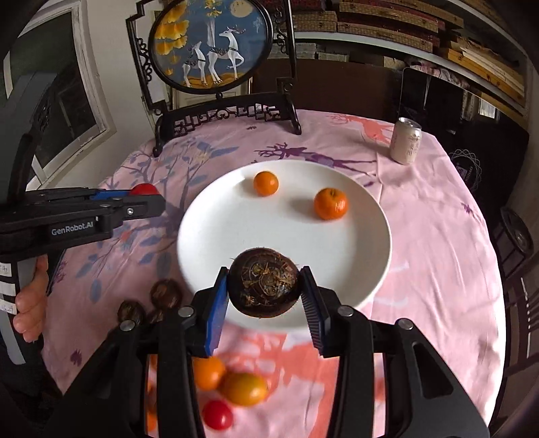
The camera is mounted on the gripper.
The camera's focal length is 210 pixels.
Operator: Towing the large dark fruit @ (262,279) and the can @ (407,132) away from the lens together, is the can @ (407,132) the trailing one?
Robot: no
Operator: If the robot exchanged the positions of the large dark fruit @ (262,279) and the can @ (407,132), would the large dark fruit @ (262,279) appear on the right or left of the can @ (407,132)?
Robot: right
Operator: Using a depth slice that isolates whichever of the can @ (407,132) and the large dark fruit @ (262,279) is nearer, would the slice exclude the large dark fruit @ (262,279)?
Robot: no
